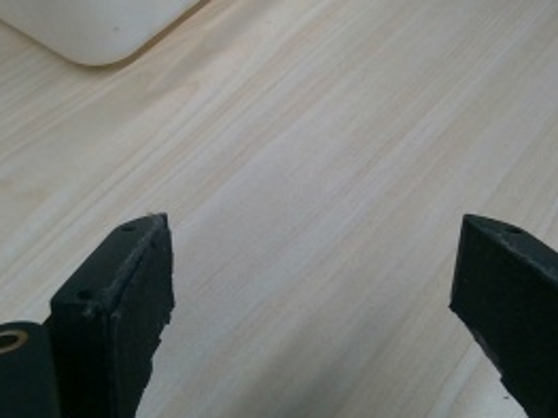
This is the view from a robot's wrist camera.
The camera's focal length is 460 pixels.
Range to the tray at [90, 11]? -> The camera is 18.2 centimeters from the tray at [90, 11].
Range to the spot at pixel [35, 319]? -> The camera is 15.3 centimeters from the spot at pixel [35, 319].
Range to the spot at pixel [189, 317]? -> The camera is 15.3 centimeters from the spot at pixel [189, 317].
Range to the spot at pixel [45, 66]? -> The camera is 21.8 centimeters from the spot at pixel [45, 66].
